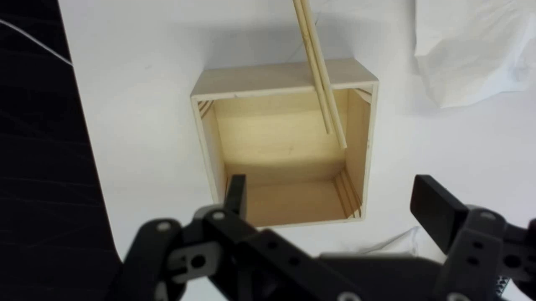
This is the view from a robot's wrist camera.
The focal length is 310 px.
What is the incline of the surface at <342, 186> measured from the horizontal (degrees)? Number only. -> 86
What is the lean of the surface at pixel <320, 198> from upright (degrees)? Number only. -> 1
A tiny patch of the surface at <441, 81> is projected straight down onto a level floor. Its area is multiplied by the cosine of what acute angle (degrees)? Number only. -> 78
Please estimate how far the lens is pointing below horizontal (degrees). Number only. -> 59
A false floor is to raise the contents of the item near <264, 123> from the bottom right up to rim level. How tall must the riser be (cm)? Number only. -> 6.1
